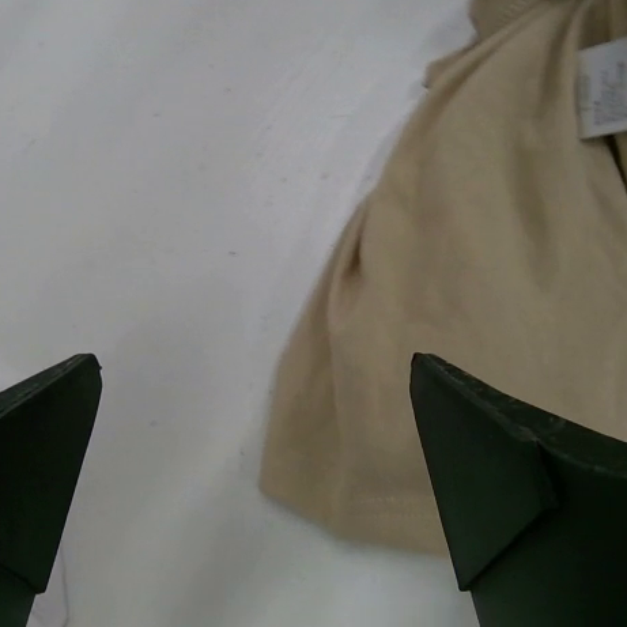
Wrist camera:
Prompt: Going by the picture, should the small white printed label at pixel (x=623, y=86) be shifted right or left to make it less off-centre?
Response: left

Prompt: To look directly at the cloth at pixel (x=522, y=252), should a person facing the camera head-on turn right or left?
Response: left

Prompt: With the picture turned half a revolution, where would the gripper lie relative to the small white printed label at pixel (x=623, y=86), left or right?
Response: right

